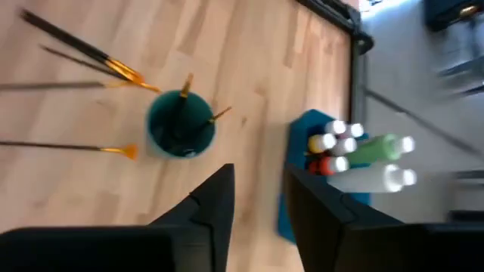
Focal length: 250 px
Give me the side offset to the white bottle located at column 382, row 177, measured from the fingertips.

right: 0.240 m

Along the gripper's forward direction, how far do the fingertips have left to the cup located at column 189, row 140?

0.225 m

Is the target, the paintbrush located at column 128, row 150, left or right of where the fingers are?

left

To get my fingers lined up with the cup located at column 189, row 140, which way and how far do I move sideways?

left: 0.083 m

